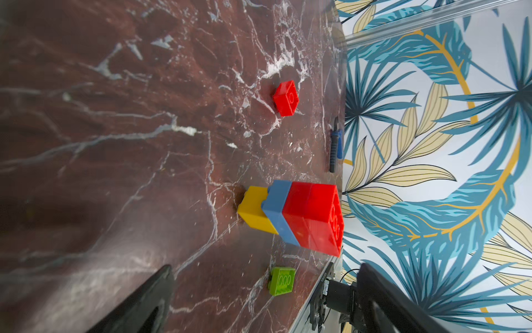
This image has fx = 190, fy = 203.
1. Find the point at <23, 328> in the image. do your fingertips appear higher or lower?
Higher.
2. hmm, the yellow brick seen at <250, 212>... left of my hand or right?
Left.
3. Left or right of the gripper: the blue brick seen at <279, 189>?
Right.
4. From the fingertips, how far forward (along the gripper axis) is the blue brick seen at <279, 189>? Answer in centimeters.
8.0cm.
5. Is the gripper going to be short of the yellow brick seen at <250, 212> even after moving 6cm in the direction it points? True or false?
True.
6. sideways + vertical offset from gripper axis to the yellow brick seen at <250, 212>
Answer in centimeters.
Left 1.5cm / down 3.5cm.
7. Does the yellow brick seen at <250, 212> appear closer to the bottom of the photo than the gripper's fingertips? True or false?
False.
